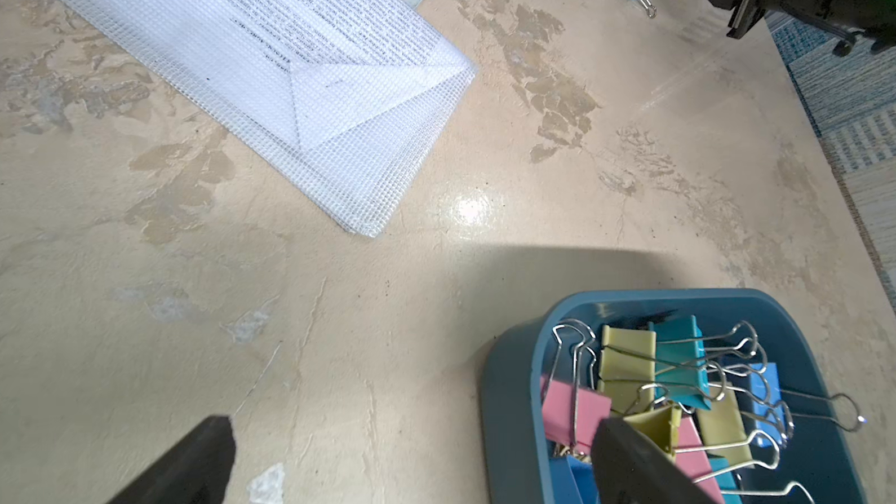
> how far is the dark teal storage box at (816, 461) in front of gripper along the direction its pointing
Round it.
approximately 10 cm
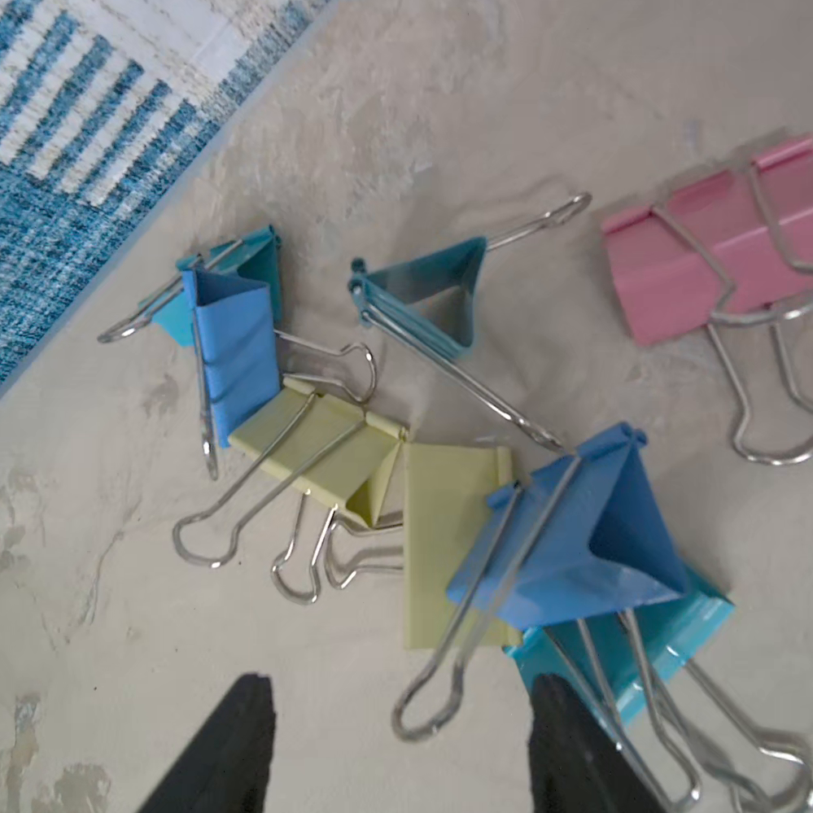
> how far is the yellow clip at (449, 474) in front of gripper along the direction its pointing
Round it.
approximately 7 cm
